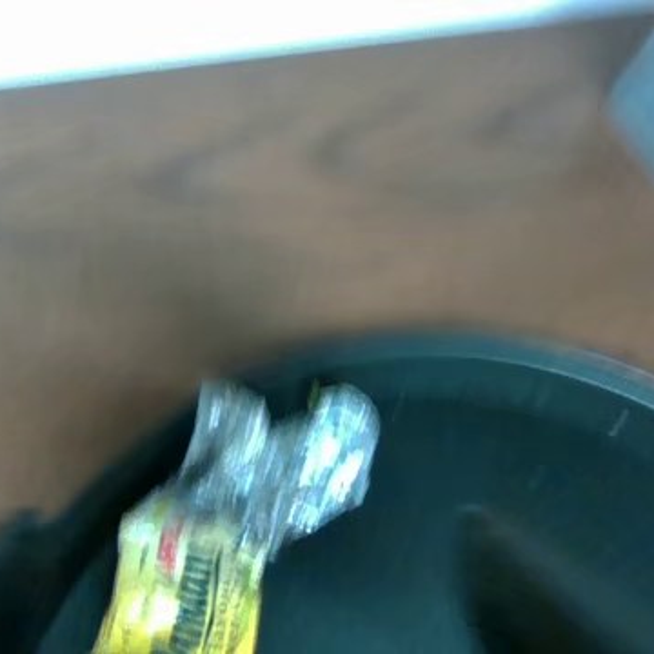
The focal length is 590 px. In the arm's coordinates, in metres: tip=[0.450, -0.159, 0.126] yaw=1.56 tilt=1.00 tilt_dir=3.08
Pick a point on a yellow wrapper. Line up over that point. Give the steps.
Yellow wrapper: at (186, 596)
Spot straight below the gripper: (226, 607)
Gap right in the picture ~ -0.013 m
Gap up in the picture ~ 0.003 m
Picture right, in the arm's axes = (cos(yaw), sin(yaw)) = (cos(1.56), sin(1.56)) = (0.011, 1.000)
Picture up, in the arm's axes = (-sin(yaw), cos(yaw)) = (-1.000, 0.011)
Move = gap right * picture right + gap up * picture up = -0.013 * (0.011, 1.000) + 0.003 * (-1.000, 0.011) = (-0.003, -0.013) m
New position = tip + move = (0.450, -0.159) + (-0.003, -0.013) = (0.447, -0.172) m
Distance to move = sqrt((-0.003)**2 + (-0.013)**2) = 0.013 m
Lined up to begin with (within 0.02 m)? 0.013 < 0.02, so yes
